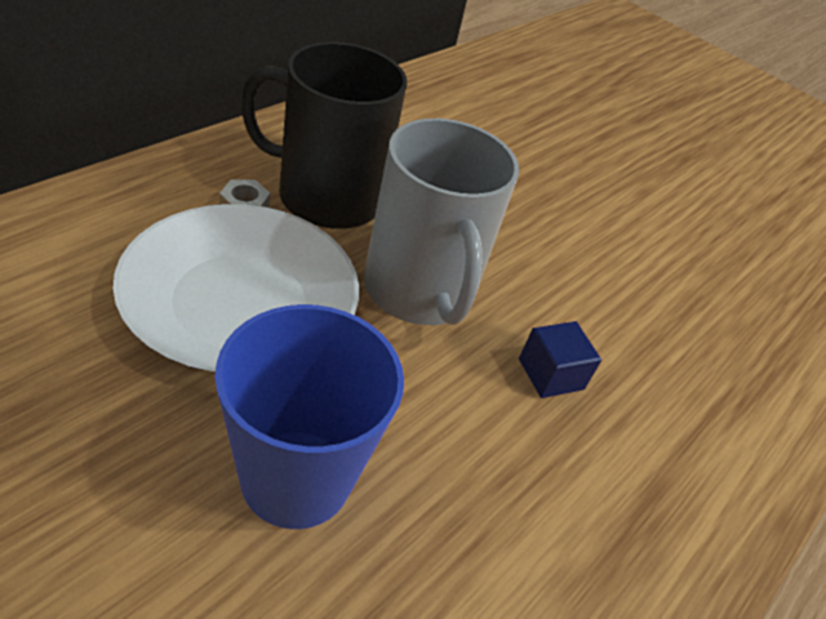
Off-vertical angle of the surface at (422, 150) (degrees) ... 0
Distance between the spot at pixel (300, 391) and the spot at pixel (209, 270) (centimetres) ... 14.4
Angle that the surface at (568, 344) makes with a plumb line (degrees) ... 90
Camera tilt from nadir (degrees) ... 45
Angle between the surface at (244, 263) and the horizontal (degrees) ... 0
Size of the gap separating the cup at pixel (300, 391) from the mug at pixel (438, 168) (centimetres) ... 8.8
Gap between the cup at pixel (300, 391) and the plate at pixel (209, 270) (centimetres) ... 2.7
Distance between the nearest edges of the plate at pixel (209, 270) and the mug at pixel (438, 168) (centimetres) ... 1.2
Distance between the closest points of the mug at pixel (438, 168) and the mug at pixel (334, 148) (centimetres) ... 3.1
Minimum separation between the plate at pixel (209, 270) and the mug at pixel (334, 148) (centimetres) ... 2.4
